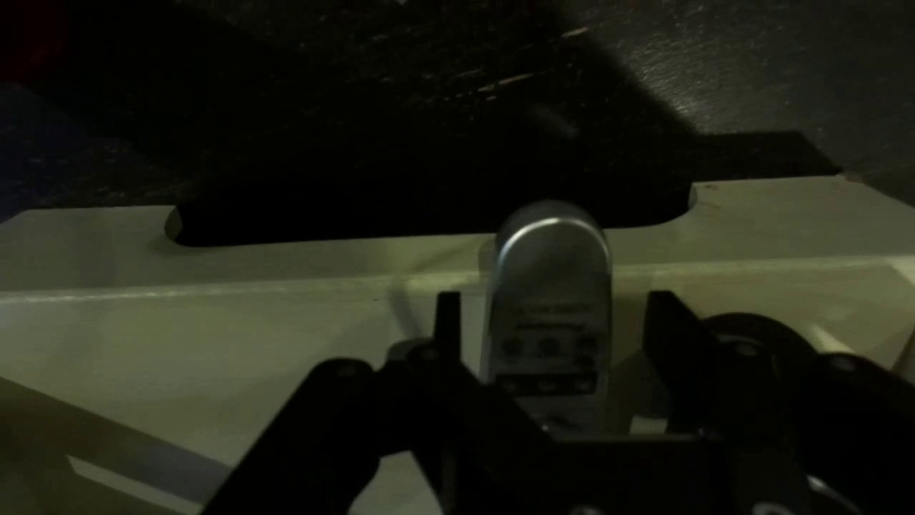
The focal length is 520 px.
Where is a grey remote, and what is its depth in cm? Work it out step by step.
Pixel: (547, 324)
Edge pixels: (488, 314), (610, 323)
Size in pixels = sqrt((610 - 488)^2 + (323 - 314)^2) = 122 px
True size: about 4.1 cm
Distance = focal length * true size / size in pixels = 520 * 4.1 / 122 = 17.5 cm
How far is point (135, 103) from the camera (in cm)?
24.5
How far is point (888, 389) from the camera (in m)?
0.107
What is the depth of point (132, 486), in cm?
23.8
